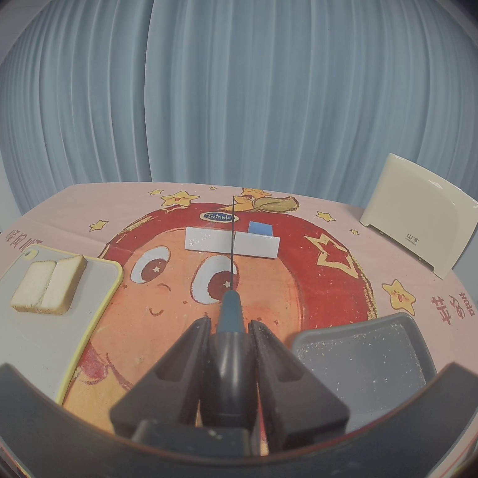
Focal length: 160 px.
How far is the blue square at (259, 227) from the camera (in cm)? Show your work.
Real span ≈ 3.8 cm
Edge pixels: (248, 226), (272, 230)
Span in pixels = √((272 − 248)² + (230 − 226)²) = 24 px
Distance = focal length × real span / span in pixels = 160 × 3.8 / 24 = 25.3 cm
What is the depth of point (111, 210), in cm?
28.5
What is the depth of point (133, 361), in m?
0.10
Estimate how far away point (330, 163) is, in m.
0.73
